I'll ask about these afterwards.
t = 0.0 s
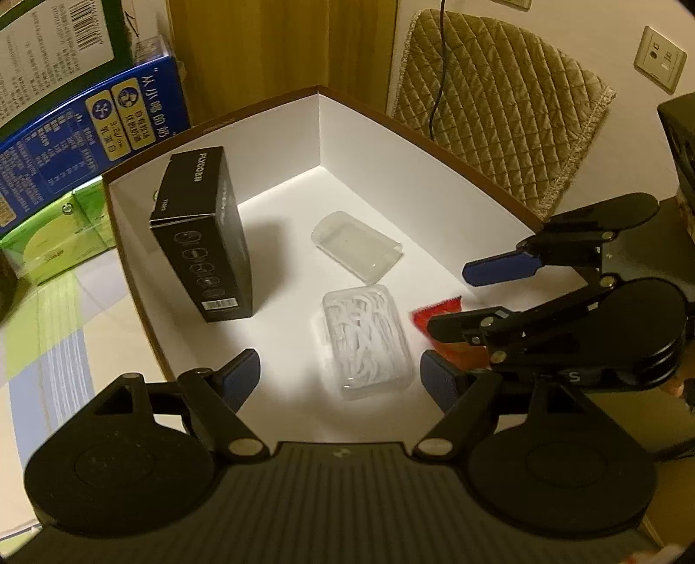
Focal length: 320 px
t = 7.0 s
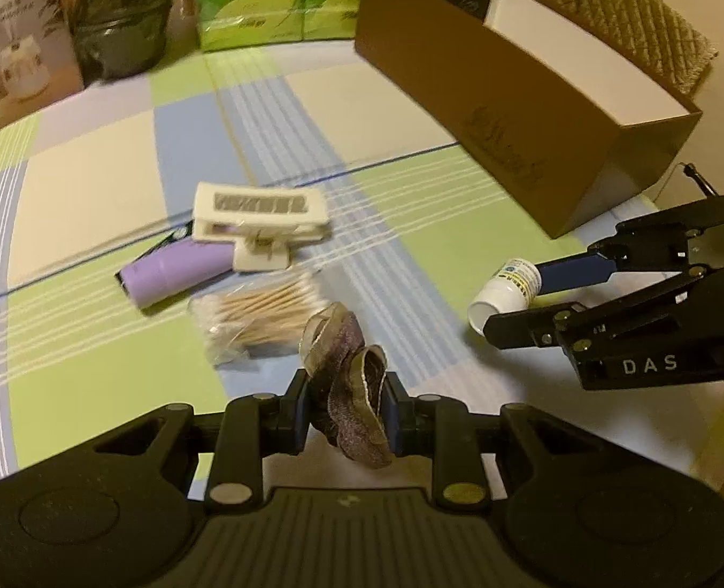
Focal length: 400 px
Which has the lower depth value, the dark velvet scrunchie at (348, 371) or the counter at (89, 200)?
dark velvet scrunchie

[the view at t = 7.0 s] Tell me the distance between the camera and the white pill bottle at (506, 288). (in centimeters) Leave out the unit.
19.5

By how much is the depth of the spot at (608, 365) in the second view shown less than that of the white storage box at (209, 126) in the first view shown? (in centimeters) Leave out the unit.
12.9

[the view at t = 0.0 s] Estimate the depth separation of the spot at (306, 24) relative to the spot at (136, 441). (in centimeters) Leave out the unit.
38.7

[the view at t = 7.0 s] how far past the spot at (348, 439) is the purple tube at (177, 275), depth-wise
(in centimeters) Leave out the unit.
8.2

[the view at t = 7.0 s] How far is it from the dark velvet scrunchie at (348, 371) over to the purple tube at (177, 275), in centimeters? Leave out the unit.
13.4

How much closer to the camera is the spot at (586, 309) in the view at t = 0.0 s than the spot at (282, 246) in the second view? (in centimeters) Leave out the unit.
12.6

